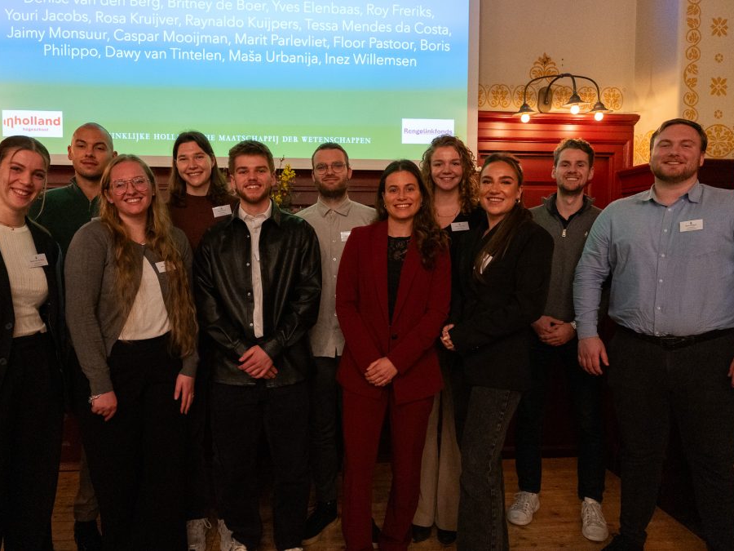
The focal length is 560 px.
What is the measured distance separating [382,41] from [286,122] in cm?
83

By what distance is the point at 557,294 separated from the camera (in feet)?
9.80

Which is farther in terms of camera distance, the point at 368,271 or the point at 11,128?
the point at 11,128

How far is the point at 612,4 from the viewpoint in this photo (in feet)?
13.4

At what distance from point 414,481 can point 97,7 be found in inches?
130

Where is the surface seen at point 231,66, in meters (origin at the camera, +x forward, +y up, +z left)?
(3.60, 1.35, 0.88)

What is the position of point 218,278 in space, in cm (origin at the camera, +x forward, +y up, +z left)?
(231, -1, 61)

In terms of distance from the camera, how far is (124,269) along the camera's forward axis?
2044 millimetres

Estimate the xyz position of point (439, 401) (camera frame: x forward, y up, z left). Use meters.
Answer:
(2.65, -0.59, -0.34)

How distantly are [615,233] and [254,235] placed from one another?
156cm

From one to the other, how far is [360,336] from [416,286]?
1.00 feet

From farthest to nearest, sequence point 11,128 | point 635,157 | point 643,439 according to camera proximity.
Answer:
point 635,157, point 11,128, point 643,439

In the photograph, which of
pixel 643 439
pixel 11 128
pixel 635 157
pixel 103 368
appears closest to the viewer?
pixel 103 368

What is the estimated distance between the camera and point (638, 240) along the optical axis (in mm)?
2404

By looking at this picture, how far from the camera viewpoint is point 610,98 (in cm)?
411

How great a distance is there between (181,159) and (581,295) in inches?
77.1

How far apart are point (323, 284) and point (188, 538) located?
1.34 metres

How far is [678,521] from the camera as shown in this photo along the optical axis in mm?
2972

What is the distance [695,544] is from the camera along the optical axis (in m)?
2.74

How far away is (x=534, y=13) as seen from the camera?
4019mm

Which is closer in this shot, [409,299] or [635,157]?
[409,299]

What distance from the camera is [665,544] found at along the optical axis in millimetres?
2744

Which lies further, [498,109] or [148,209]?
[498,109]
